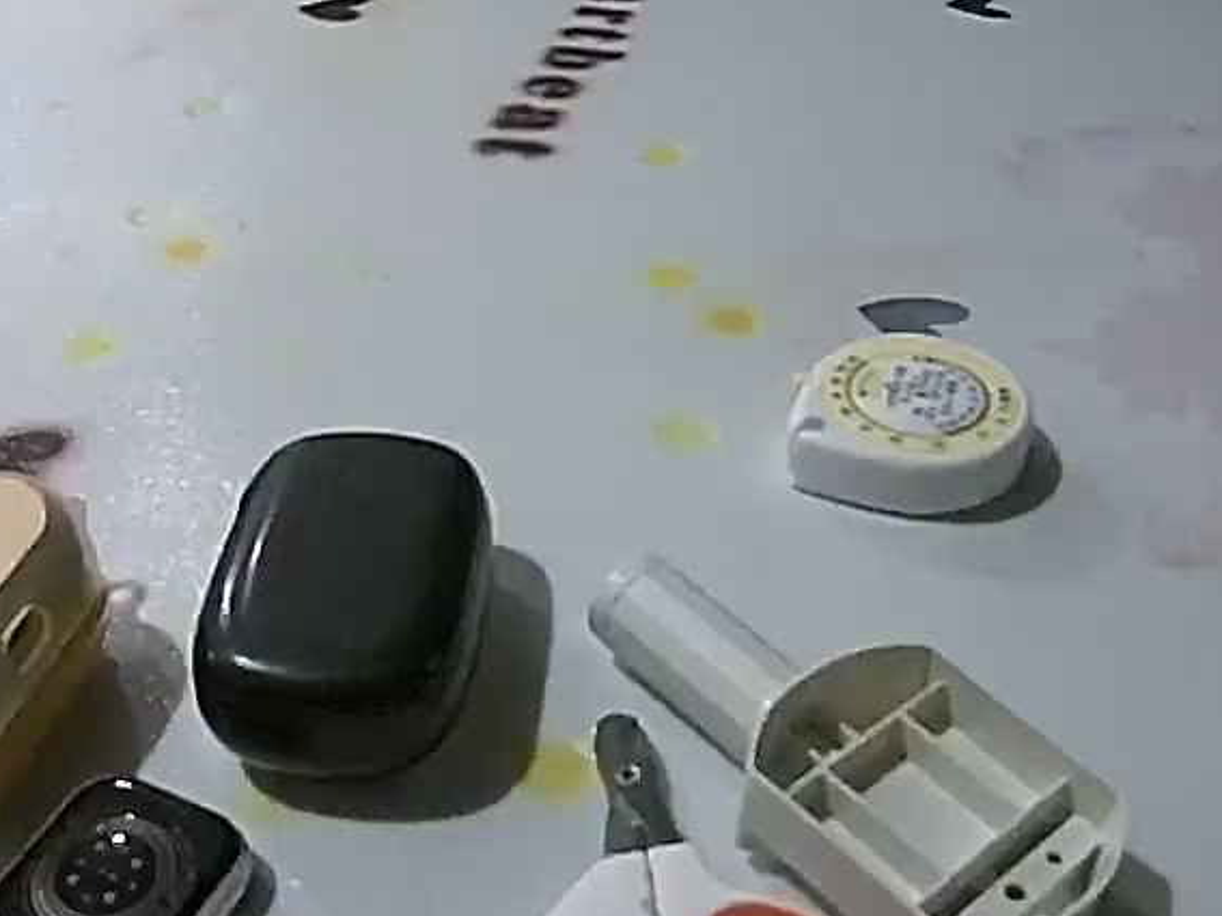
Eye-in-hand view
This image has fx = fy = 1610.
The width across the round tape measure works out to 5.3 cm.
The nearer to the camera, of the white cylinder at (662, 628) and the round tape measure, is the white cylinder.
